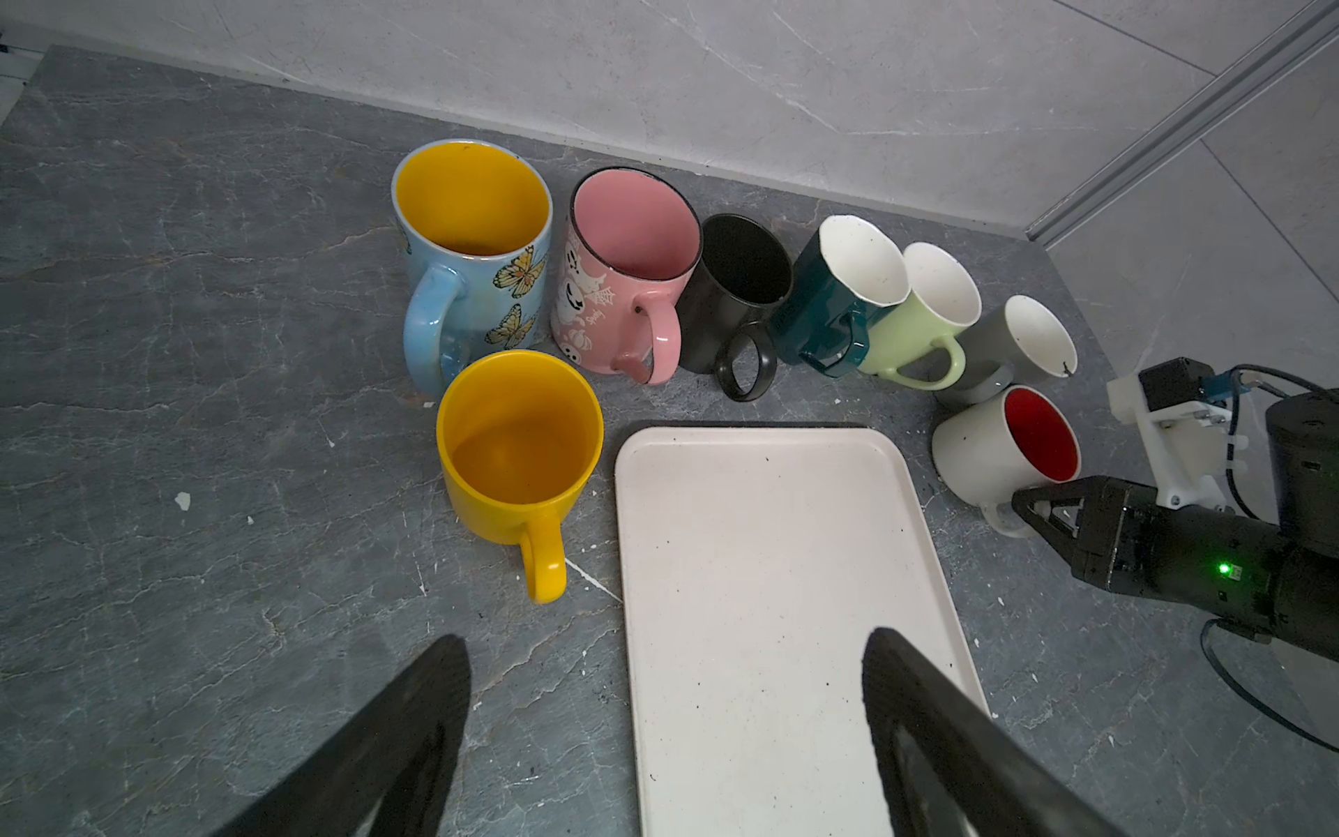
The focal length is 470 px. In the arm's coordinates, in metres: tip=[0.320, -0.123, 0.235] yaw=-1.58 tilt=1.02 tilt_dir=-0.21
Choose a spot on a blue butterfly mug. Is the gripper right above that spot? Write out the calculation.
Blue butterfly mug: pixel (471, 239)
Spot straight below the gripper: (545, 682)
Error right in the image ≈ -0.087 m
Error up in the image ≈ 0.246 m
Image right, in the arm's axes = (cos(yaw), sin(yaw)) = (cos(-1.58), sin(-1.58)) = (-0.009, -1.000)
Image up, in the arm's axes = (-sin(yaw), cos(yaw)) = (1.000, -0.009)
Move = error right * image right + error up * image up = -0.087 * (-0.009, -1.000) + 0.246 * (1.000, -0.009) = (0.247, 0.085) m
Goal = tip + move = (0.320, -0.123) + (0.247, 0.085) = (0.567, -0.038) m
Length of the move = sqrt(0.247^2 + 0.085^2) = 0.261 m
Lined up (within 0.02 m)? 0.261 >= 0.02, so no
